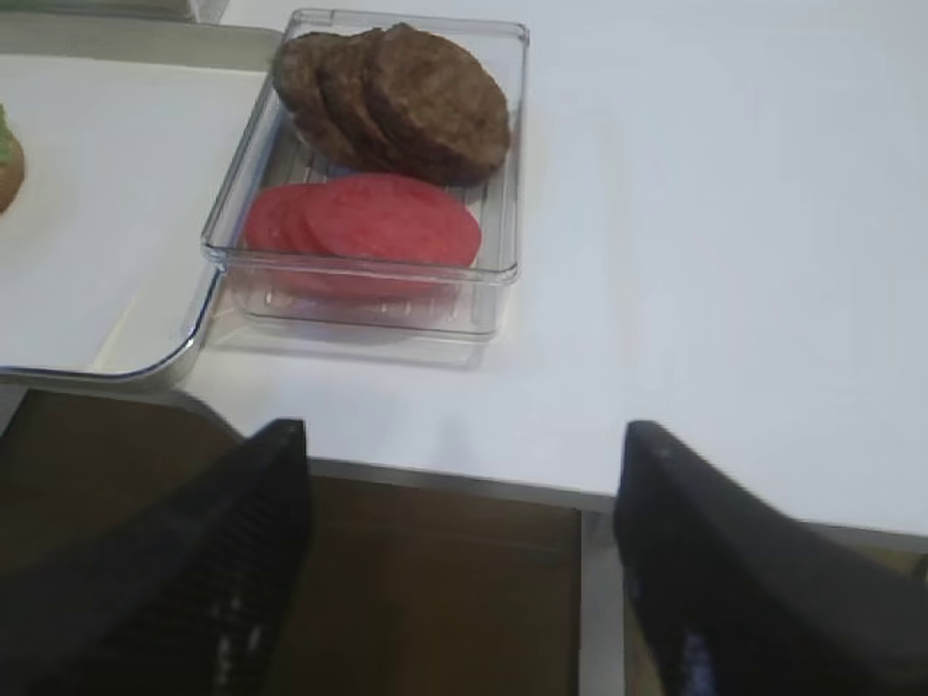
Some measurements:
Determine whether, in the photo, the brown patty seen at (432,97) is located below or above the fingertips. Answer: The brown patty seen at (432,97) appears above the fingertips in the photo.
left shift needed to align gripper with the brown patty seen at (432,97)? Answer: Yep.
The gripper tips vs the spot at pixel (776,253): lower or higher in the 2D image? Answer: In the 2D image, the gripper tips appear lower than the spot at pixel (776,253).
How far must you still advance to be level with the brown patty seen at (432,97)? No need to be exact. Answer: Still 0.27 m.
